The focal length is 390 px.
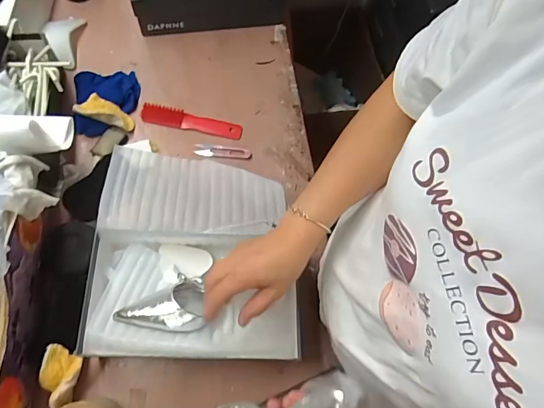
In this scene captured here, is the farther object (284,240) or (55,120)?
(55,120)

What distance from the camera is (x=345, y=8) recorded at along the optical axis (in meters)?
1.208

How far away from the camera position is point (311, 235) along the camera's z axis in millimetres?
435

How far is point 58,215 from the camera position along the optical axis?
0.615 meters

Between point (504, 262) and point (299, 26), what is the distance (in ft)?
3.888

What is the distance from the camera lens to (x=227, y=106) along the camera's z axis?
743 mm

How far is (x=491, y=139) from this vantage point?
0.241 m

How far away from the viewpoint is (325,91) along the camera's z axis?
141.7 centimetres

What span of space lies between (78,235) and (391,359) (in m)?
0.486

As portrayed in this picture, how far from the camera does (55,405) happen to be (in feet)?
1.607

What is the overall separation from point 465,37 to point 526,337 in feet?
0.618

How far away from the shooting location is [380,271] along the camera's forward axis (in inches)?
14.03

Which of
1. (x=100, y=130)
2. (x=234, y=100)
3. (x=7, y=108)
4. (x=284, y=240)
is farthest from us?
(x=234, y=100)

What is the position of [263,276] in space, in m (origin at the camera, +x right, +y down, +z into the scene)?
(-0.010, 0.079, 0.424)

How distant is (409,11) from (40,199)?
40.15 inches

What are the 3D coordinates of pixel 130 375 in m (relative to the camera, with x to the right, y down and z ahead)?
(-0.209, 0.253, 0.558)

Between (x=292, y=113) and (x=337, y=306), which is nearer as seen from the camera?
(x=337, y=306)

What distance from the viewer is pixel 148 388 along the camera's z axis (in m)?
0.560

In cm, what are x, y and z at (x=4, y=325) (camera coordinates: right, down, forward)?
(-32.2, 14.6, 44.5)

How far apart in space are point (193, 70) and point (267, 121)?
0.185 m

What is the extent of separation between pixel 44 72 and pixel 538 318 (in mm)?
683

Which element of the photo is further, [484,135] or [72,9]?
[72,9]

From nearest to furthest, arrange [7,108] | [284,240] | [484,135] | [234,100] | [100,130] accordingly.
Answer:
[484,135], [284,240], [7,108], [100,130], [234,100]
